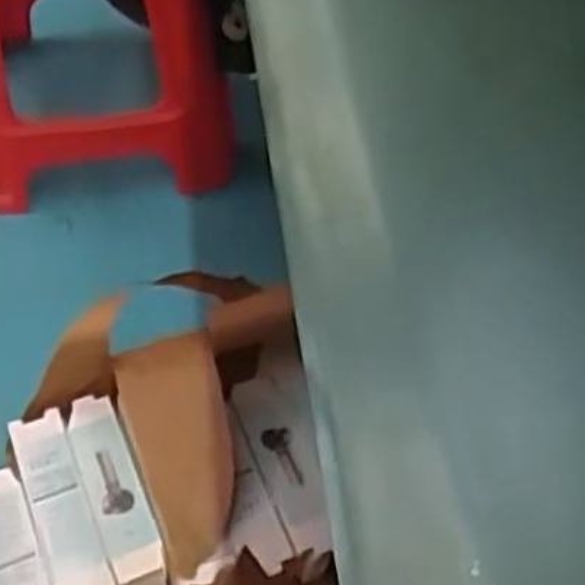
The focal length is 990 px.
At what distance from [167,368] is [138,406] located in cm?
5.3

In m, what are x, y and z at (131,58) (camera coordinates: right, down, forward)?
(-0.279, -0.404, 1.680)

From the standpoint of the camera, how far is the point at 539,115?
0.50 m

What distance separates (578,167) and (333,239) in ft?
0.44

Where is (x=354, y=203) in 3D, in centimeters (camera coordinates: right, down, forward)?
(2.8, -4.1, 44.8)

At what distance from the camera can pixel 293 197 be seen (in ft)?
1.48

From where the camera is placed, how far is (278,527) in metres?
1.08

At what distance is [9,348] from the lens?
2079 mm

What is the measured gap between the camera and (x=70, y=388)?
1.13m

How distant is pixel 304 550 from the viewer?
3.490 feet

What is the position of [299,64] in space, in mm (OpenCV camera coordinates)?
(3, -109, 463)

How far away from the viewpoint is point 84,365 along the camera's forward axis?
1.11 metres

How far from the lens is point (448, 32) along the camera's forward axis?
1.749 feet

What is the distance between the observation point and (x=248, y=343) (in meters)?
1.14

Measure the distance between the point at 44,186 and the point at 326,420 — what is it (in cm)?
113.2
